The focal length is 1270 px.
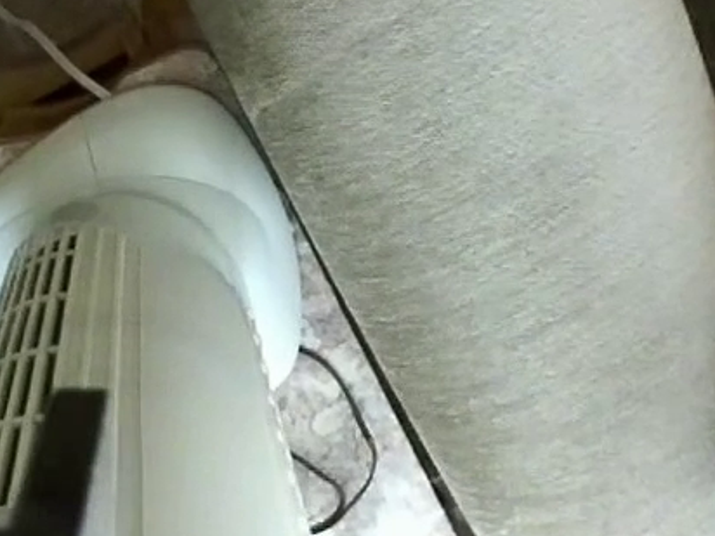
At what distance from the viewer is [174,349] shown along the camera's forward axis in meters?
0.544

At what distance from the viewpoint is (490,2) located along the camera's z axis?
29.27 inches

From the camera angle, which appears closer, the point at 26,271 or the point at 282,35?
the point at 26,271

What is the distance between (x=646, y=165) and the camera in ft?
2.657

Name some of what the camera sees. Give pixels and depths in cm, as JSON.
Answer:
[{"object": "white fan", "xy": [198, 420], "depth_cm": 47.9}]

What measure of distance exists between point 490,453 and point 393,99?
0.259 metres

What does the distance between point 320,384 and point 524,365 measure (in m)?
0.189

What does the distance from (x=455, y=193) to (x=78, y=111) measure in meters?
0.277

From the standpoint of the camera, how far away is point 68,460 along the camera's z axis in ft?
0.435

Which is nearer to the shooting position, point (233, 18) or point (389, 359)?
point (233, 18)

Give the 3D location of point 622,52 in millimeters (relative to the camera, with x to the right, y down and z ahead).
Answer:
(156, -129, 792)

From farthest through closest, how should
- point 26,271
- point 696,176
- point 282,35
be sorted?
point 696,176
point 282,35
point 26,271

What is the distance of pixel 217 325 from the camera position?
624mm

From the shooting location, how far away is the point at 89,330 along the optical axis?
21.05 inches

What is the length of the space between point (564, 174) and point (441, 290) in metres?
0.103

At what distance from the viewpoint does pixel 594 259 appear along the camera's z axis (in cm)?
80.3

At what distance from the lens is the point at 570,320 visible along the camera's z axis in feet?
2.660

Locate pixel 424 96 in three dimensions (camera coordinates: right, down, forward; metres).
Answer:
(0.037, -0.100, 0.754)
